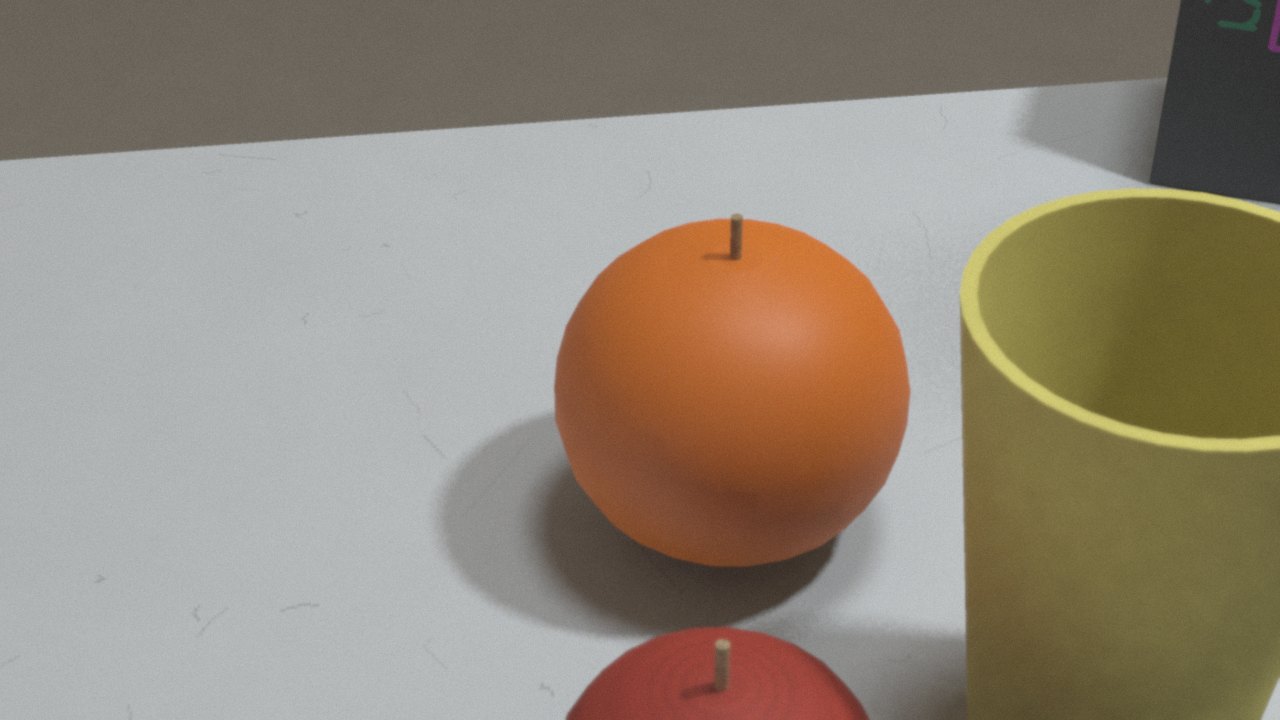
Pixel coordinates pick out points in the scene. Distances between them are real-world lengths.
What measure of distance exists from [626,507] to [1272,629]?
0.137 metres

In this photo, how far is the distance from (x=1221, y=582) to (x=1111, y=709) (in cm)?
3.9

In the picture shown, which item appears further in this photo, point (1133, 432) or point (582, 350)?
point (582, 350)

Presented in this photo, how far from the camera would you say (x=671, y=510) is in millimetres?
436

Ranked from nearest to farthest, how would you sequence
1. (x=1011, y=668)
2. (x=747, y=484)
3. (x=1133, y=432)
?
(x=1133, y=432), (x=1011, y=668), (x=747, y=484)

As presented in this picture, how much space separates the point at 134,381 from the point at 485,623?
0.127 meters

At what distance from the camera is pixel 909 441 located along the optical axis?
0.507 m

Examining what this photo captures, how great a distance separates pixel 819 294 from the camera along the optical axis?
1.434ft

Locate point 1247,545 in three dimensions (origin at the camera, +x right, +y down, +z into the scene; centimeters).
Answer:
(10.1, 3.1, 34.8)

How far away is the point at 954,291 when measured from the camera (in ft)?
1.827

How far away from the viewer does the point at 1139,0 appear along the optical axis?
233.8 cm

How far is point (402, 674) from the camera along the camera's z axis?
0.445 meters

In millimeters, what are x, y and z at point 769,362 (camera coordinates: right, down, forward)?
(26, 1, 426)

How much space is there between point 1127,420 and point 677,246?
0.333ft

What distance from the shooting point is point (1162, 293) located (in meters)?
0.401

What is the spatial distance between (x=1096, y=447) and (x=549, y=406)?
20.3 cm

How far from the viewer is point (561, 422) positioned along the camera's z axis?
45.4 centimetres

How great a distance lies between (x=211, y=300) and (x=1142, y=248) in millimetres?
262

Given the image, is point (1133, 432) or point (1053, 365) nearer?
point (1133, 432)

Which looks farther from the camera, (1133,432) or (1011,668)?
(1011,668)

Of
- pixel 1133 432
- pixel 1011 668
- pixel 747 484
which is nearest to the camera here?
pixel 1133 432

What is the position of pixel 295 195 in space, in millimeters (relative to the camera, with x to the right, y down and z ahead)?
(-98, -47, 595)

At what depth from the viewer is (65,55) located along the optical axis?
224.0 cm
